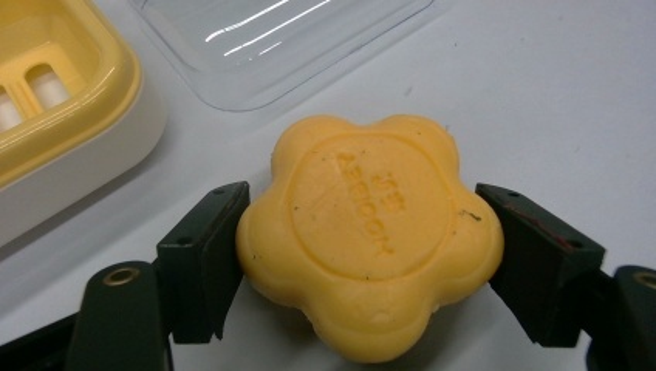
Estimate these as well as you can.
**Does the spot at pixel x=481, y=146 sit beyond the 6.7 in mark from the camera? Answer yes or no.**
No

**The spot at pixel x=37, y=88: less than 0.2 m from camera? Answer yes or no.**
Yes

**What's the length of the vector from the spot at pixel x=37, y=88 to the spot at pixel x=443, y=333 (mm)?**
170

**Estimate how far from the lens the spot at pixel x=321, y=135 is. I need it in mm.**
74

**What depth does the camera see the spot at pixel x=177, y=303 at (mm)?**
66

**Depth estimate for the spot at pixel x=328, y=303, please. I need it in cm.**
6.2

